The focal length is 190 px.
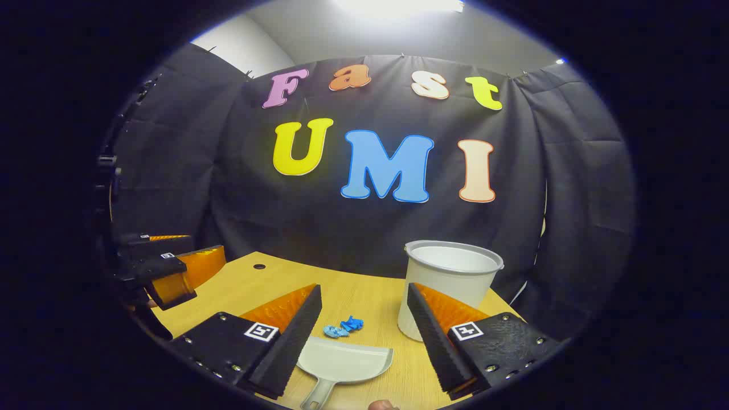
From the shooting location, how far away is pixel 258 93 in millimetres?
670

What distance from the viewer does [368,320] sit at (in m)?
0.385

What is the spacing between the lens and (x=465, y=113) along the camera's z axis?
578 millimetres

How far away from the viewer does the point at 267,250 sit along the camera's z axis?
725mm

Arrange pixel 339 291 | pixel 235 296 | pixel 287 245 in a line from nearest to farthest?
pixel 235 296 < pixel 339 291 < pixel 287 245

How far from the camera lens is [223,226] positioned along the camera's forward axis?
699 mm

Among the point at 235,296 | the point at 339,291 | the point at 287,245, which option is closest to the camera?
the point at 235,296

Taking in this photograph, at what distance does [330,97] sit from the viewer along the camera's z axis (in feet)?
2.127

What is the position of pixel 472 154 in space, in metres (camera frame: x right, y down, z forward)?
(0.418, -0.247, 0.597)

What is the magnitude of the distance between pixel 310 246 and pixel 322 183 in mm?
292

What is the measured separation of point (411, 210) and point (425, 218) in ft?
0.201

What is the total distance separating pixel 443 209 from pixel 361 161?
371 millimetres

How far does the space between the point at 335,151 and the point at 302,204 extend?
26.9 centimetres

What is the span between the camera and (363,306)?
1.480 ft

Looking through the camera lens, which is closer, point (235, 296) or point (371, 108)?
point (235, 296)

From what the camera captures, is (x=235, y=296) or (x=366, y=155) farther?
(x=366, y=155)

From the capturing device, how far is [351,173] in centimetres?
66.3

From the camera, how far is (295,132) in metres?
0.673

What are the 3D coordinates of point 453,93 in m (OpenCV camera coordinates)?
(0.384, -0.582, 0.576)

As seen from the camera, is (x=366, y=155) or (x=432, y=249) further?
(x=366, y=155)

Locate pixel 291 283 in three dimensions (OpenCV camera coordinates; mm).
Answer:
(-240, 274, 512)

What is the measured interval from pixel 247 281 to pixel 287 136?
2.170ft

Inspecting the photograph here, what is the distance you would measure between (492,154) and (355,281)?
77.8 cm
